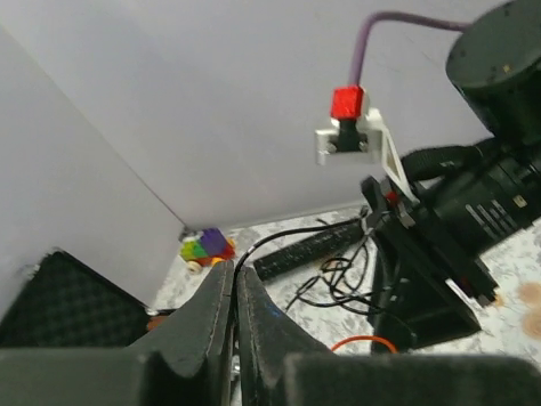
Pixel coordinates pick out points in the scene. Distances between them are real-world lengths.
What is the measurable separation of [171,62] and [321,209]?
366 millimetres

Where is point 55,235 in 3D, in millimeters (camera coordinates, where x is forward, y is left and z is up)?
(742, 370, -56)

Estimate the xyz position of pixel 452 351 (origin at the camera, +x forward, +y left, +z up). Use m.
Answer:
(0.522, -0.210, -0.172)

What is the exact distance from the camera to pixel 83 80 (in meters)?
0.767

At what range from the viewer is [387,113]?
68.2cm

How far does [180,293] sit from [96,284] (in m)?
0.169

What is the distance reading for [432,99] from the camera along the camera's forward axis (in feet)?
2.126

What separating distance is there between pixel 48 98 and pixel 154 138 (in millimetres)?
197

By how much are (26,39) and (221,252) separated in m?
0.495

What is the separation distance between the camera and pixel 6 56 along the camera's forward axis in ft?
2.356

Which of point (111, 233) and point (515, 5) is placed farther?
point (111, 233)

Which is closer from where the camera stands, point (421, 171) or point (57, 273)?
point (421, 171)

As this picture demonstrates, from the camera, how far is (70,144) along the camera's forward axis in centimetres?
79.6

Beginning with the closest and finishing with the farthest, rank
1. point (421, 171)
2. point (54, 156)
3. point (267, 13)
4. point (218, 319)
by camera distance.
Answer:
point (218, 319) → point (421, 171) → point (267, 13) → point (54, 156)

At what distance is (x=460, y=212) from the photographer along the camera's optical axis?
282 millimetres

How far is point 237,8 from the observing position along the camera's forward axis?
614mm

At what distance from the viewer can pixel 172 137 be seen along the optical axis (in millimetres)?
819

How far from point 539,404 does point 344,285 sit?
646mm

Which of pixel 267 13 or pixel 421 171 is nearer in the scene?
pixel 421 171

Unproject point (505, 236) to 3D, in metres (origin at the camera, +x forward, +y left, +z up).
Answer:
(0.284, -0.145, -0.021)

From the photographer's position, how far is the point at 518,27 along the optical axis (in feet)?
0.753

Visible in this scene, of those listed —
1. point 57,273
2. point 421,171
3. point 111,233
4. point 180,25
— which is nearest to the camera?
point 421,171

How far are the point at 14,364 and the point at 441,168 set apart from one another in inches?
11.43
